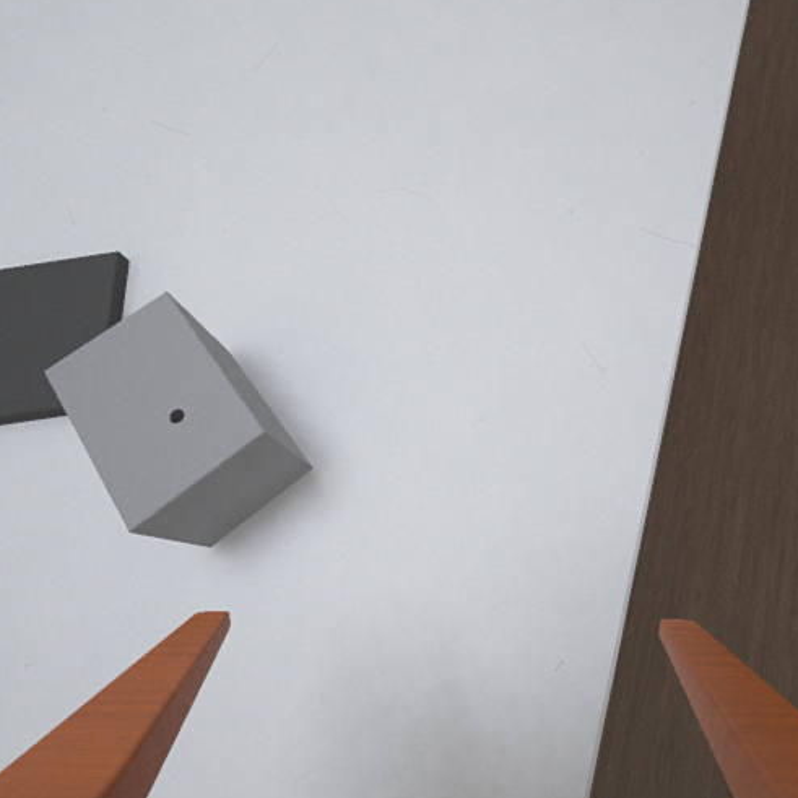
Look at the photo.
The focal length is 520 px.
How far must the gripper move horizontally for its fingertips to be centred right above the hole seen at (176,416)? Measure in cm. 10.9
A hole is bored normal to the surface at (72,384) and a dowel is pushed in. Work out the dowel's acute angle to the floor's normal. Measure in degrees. 0
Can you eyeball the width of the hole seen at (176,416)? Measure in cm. 0.5
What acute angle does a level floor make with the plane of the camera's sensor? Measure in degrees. 22
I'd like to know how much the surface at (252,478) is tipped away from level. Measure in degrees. 90
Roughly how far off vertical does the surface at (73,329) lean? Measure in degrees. 90
